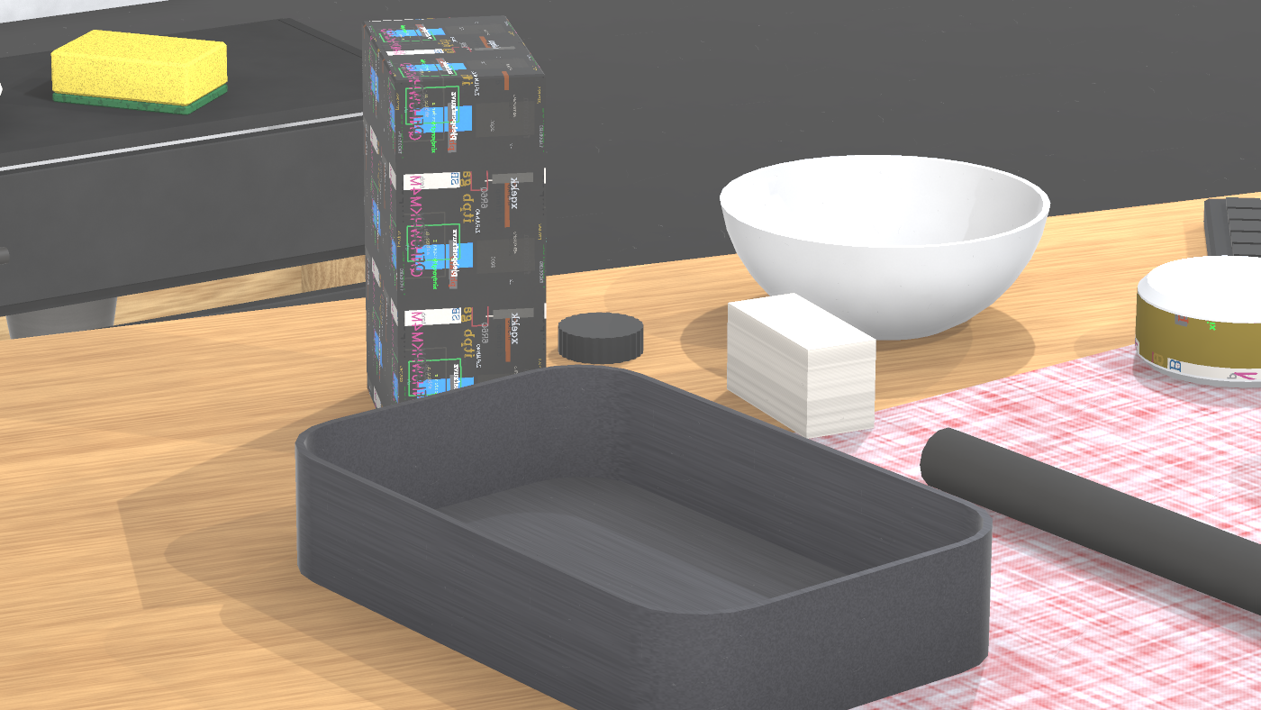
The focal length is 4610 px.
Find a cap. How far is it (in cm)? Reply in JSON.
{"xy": [601, 338], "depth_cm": 197.8}
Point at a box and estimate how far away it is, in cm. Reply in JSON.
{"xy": [452, 204], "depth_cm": 182.7}
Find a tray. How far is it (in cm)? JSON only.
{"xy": [648, 534], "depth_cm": 177.3}
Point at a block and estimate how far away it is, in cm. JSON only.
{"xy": [801, 365], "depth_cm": 188.4}
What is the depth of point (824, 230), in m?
2.09
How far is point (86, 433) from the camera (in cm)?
189.3
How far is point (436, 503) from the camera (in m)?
1.80
